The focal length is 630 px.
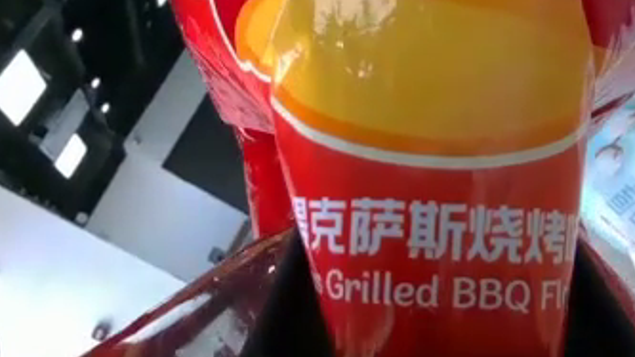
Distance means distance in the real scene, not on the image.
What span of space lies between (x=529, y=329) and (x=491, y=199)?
1.6 cm

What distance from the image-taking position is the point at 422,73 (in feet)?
0.227

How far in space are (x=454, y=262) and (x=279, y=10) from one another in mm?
37

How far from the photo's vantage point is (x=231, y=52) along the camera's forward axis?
89mm

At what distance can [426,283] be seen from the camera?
71 millimetres

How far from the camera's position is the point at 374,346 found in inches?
2.89

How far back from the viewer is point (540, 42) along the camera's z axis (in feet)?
0.221

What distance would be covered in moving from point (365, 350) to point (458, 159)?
25mm

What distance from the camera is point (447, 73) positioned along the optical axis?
69mm

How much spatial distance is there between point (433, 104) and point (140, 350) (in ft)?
0.265

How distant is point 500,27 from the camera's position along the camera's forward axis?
6.8cm

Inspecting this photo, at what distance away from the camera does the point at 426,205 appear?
0.230 ft

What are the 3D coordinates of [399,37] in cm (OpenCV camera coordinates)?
(0.9, -1.6, 6.9)

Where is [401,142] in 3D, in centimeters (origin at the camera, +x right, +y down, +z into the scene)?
(1.0, -0.4, 7.0)

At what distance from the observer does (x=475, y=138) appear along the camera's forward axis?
69 millimetres

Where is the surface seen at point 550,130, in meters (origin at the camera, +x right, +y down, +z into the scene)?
(0.027, -0.005, 0.069)
